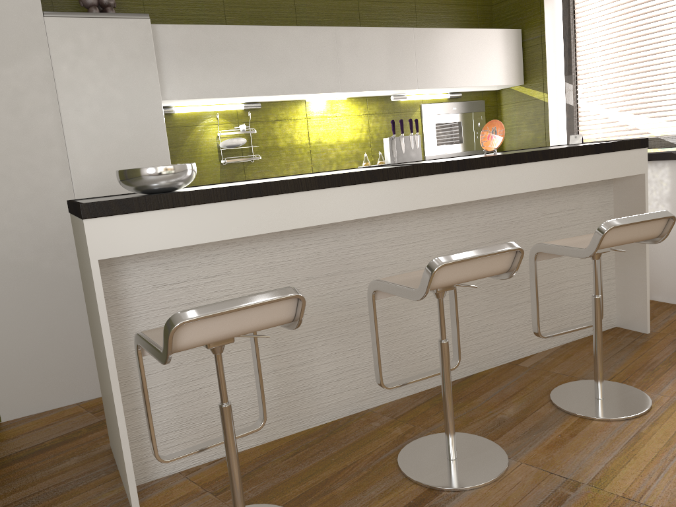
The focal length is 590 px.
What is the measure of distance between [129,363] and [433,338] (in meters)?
1.46

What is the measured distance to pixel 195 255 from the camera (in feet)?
7.67

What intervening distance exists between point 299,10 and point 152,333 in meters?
3.12

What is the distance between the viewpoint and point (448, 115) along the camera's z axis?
4.83 metres

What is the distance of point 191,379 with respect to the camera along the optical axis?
238 centimetres

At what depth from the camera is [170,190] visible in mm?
2316

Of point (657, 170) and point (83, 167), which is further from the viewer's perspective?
point (657, 170)

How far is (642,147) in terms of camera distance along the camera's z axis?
3247mm

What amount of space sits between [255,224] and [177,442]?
955 mm

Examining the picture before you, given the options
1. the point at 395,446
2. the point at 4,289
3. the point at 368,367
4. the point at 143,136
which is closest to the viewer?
the point at 395,446

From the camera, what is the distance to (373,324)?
223cm

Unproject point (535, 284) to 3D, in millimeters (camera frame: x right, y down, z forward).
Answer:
(887, 138, 2636)

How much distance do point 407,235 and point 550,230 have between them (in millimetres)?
963

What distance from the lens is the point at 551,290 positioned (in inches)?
131

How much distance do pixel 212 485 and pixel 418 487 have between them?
0.80 meters

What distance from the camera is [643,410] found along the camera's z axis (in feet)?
8.16

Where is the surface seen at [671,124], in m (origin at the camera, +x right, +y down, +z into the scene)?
(2.26, -0.87, 3.97)

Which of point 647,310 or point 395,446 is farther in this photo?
point 647,310

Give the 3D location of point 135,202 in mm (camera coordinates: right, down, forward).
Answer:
(-696, -174, 2015)

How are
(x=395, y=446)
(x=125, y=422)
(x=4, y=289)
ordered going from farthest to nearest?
(x=4, y=289)
(x=395, y=446)
(x=125, y=422)

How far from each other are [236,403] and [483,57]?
3.36 metres

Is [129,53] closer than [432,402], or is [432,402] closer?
[432,402]

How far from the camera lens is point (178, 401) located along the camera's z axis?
237cm
